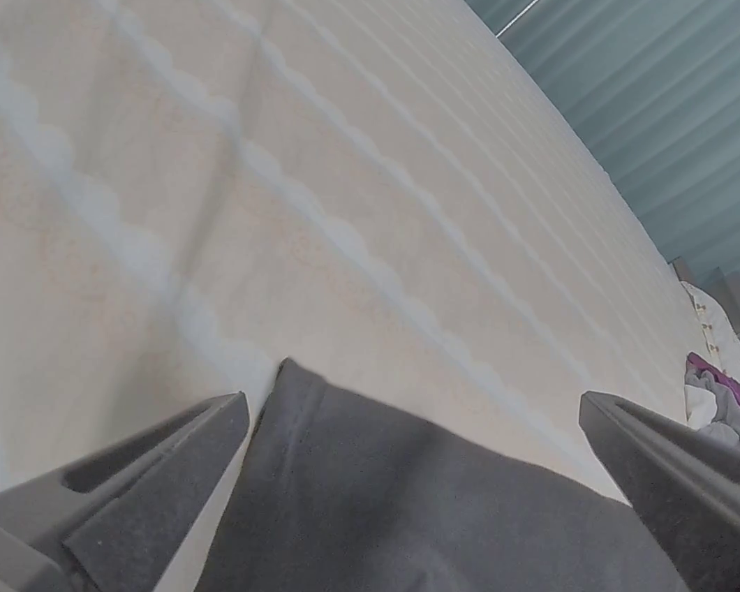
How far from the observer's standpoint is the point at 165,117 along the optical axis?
13.8 centimetres

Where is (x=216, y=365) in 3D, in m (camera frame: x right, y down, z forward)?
(-0.051, 0.024, 0.120)

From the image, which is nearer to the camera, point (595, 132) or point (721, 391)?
point (721, 391)

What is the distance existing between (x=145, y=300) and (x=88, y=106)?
8.7 cm

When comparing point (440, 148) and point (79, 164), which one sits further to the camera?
point (440, 148)

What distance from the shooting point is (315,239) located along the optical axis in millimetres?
167

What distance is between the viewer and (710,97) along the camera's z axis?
2.807 feet

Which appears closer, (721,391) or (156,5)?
(156,5)

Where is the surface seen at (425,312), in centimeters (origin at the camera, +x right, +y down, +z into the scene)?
(2.9, 0.9, 19.2)

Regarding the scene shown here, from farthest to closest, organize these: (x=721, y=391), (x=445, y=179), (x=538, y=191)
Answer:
1. (x=721, y=391)
2. (x=538, y=191)
3. (x=445, y=179)

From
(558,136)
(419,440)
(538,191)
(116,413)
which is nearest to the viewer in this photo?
(116,413)

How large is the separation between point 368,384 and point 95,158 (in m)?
0.139

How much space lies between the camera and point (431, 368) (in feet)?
0.586

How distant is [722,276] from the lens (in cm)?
130.0

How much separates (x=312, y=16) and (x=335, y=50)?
0.148 ft

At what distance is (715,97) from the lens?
0.844 metres

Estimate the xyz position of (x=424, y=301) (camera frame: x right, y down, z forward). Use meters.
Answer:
(0.029, 0.004, 0.195)

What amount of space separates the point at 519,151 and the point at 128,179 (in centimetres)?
44.9

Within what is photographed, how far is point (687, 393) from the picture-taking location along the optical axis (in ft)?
1.546

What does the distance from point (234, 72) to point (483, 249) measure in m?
0.202

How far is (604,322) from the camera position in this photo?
0.363 meters

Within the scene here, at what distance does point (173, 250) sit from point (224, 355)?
0.137 feet

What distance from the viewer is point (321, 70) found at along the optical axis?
224 millimetres
